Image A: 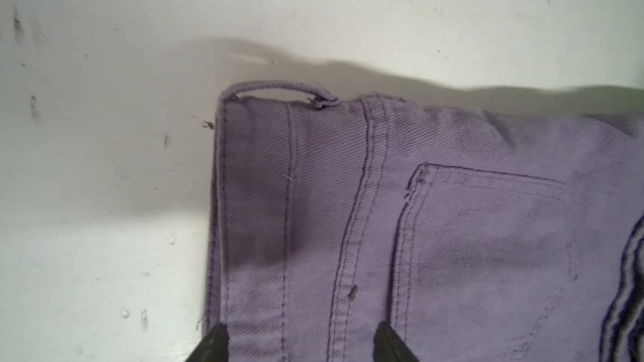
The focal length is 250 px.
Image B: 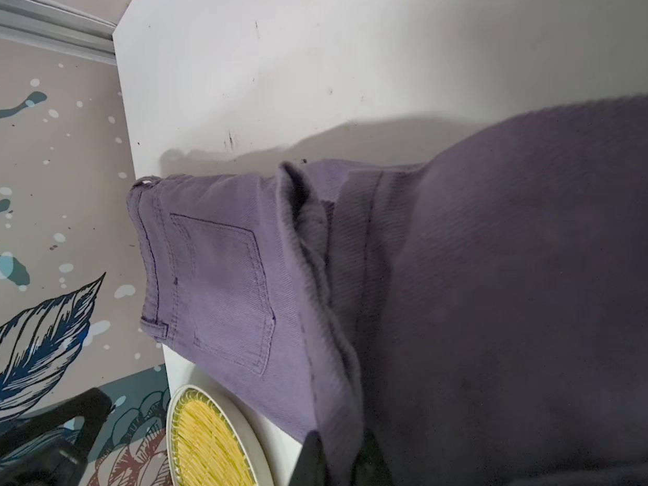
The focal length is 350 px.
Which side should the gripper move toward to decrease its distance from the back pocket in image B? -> left
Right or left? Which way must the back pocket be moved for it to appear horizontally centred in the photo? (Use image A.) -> left
